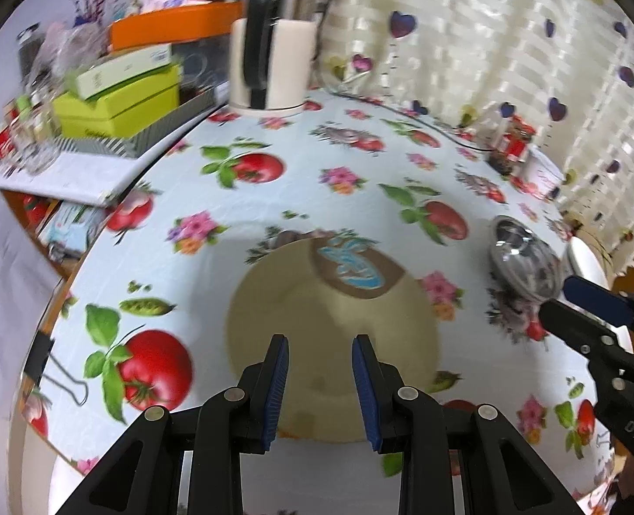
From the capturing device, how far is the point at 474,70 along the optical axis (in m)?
0.417

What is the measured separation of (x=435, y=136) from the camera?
1.614ft

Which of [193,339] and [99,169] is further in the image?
[99,169]

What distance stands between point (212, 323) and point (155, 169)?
225 mm

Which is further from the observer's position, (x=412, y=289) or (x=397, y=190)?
(x=397, y=190)

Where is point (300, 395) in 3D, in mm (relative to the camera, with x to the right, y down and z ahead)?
(-10, 87, 155)

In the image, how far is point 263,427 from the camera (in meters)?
0.065

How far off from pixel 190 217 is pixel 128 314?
0.377 ft

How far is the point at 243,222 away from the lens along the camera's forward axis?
0.834 feet

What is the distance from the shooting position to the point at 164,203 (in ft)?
0.839

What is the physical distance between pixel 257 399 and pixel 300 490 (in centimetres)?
11.9

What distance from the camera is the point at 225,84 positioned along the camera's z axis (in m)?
0.498

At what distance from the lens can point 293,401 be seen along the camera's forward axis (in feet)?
0.492

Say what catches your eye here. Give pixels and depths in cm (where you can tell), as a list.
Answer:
- binder clip (53,371)
- beige plate (333,331): 18.5 cm

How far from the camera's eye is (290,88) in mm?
381

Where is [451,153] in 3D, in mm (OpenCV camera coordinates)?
(260, -207, 451)

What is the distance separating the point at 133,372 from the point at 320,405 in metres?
0.141

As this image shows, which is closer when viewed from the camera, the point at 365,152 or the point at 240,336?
the point at 240,336
